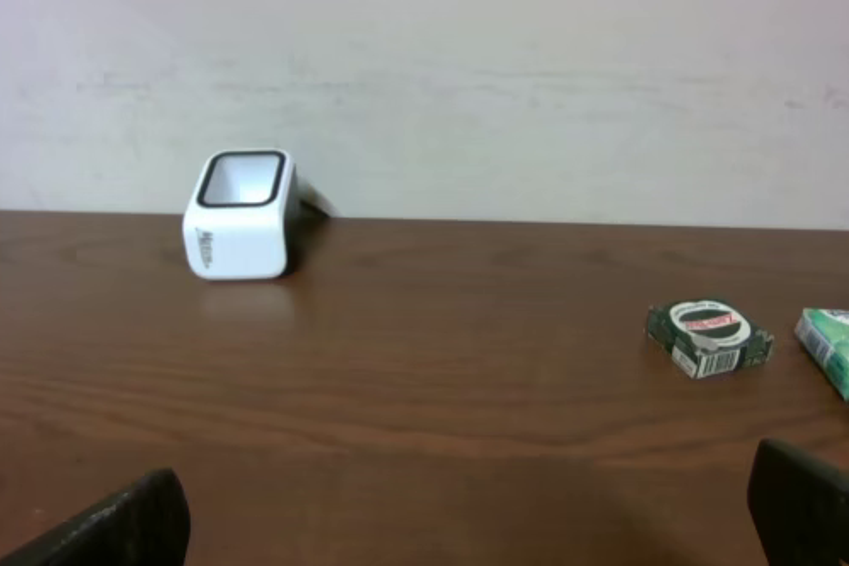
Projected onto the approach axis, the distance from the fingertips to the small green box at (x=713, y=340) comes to 26 cm.
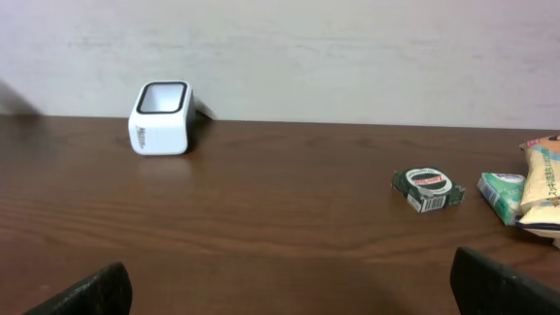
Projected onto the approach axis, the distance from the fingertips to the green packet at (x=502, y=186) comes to 27 cm.
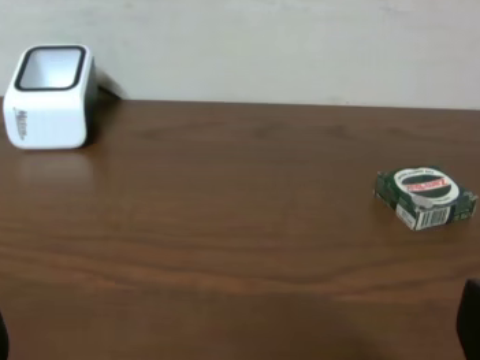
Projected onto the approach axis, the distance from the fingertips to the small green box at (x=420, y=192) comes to 27 cm.
